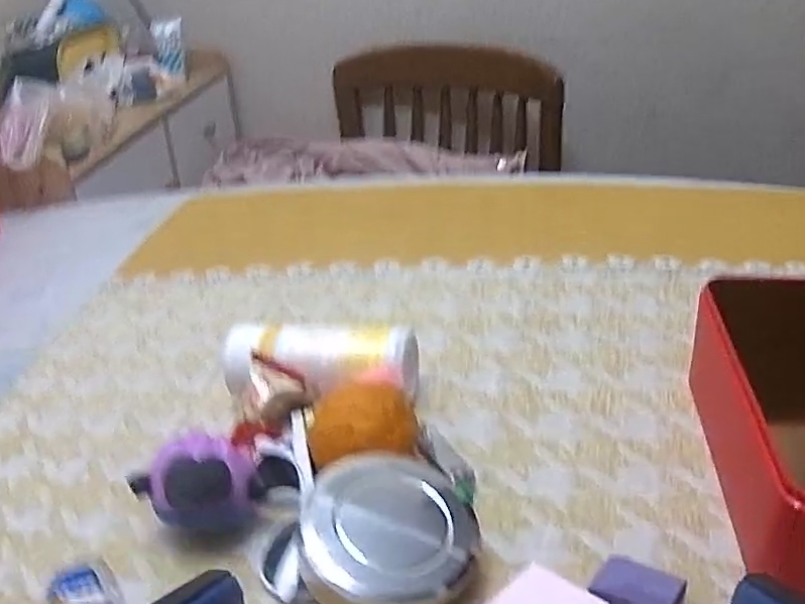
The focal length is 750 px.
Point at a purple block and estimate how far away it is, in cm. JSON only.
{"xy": [638, 591], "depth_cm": 30.3}
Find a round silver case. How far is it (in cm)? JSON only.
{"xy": [391, 541], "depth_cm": 30.0}
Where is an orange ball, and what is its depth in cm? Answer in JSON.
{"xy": [363, 413], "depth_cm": 34.5}
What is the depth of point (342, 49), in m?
1.251
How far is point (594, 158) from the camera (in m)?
1.369
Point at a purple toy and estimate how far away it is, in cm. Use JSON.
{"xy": [201, 478], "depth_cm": 32.0}
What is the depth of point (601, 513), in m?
0.357
